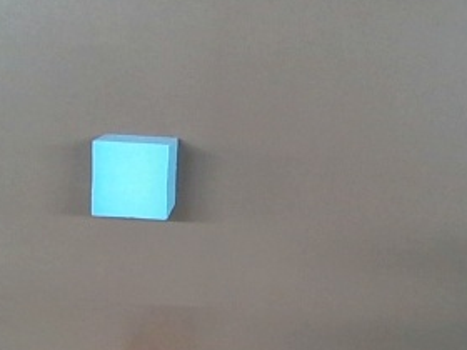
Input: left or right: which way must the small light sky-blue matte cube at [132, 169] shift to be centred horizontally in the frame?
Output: right
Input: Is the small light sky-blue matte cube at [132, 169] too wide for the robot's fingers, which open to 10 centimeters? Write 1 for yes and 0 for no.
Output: 0
